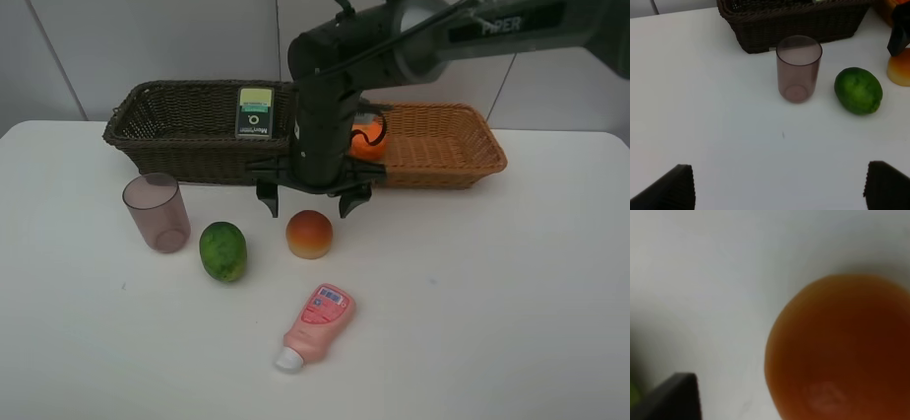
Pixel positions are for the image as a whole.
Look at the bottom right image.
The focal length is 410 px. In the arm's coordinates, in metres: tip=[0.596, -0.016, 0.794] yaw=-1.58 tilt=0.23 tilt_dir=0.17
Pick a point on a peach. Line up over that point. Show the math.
Peach: pixel (852, 358)
Going straight down, the gripper lands at: (845, 365)
Gap right in the image ≈ 0.003 m
Gap up in the image ≈ 0.002 m
Image right, in the arm's axes = (cos(yaw), sin(yaw)) = (cos(-1.58), sin(-1.58)) = (-0.009, -1.000)
Image up, in the arm's axes = (-sin(yaw), cos(yaw)) = (1.000, -0.009)
Move = gap right × image right + gap up × image up = 0.003 × (-0.009, -1.000) + 0.002 × (1.000, -0.009) = (0.002, -0.003) m
Goal = tip + move = (0.596, -0.016) + (0.002, -0.003) = (0.598, -0.019) m
Length of the move = √(0.002² + (-0.003)²) = 0.004 m
Lined up already (within 0.02 m)? 0.004 < 0.02, so yes
